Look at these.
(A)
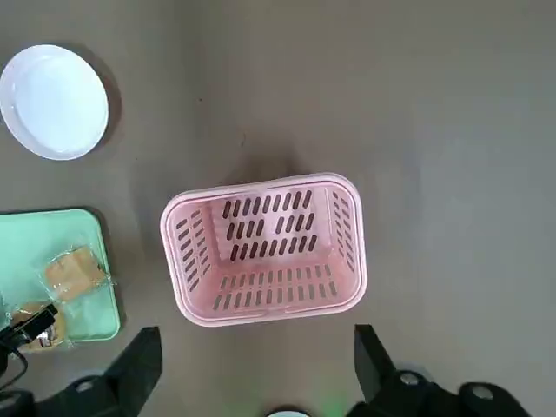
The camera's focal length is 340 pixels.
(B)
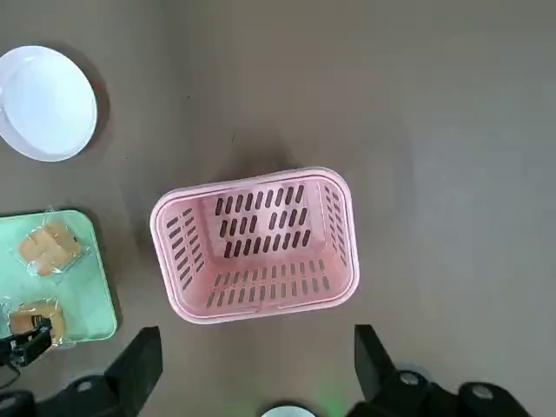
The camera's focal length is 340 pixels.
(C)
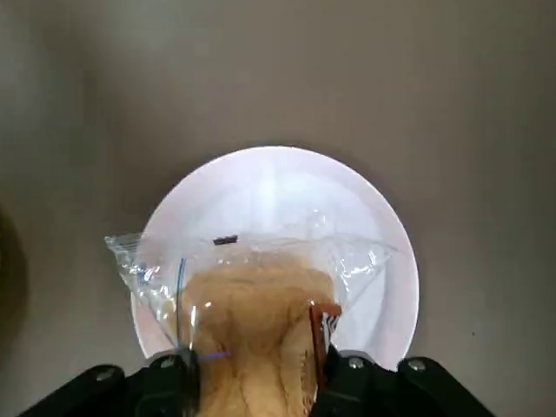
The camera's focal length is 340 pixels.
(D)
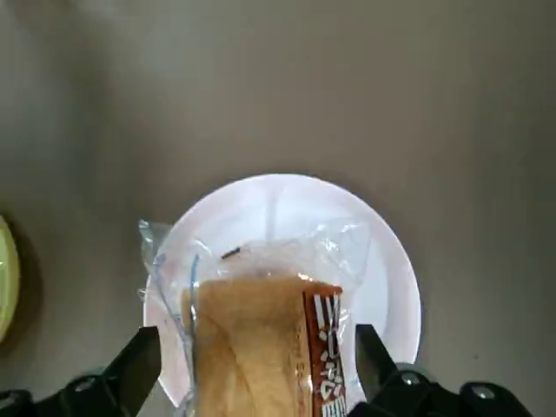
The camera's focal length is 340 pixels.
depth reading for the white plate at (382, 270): 9.3 inches
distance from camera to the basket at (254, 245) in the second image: 24.5 inches
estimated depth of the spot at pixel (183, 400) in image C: 3.7 inches
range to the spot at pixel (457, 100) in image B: 21.7 inches
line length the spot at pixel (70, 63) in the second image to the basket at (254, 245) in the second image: 17.0 inches
